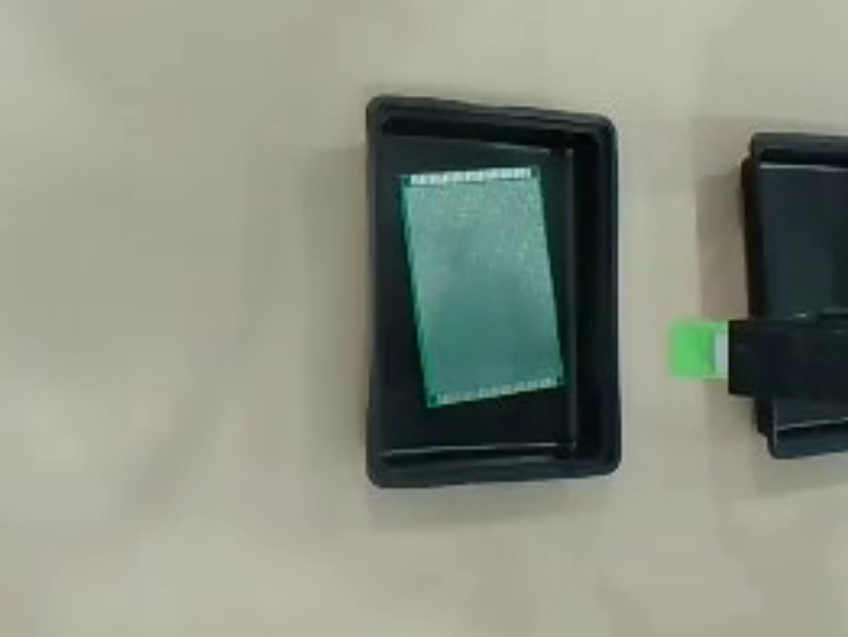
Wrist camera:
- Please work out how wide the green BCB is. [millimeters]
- 77 mm.
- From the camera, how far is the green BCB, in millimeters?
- 606 mm.
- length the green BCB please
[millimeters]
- 117 mm.
